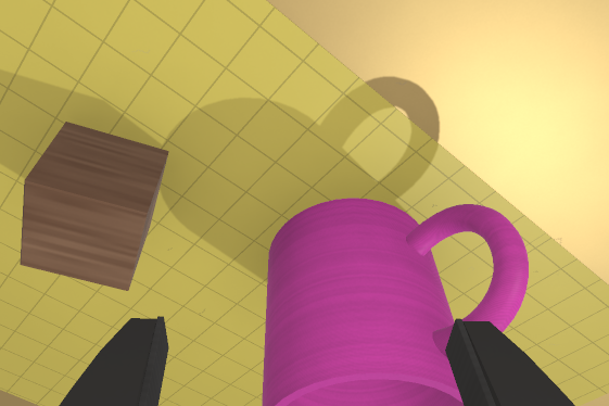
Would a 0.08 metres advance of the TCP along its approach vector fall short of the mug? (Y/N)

N

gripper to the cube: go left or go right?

left

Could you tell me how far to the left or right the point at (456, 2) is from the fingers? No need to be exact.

right by 0.05 metres

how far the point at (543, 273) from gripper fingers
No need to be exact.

0.17 metres

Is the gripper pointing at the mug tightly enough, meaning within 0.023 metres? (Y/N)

N

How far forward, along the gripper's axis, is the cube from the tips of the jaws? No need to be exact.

0.06 metres

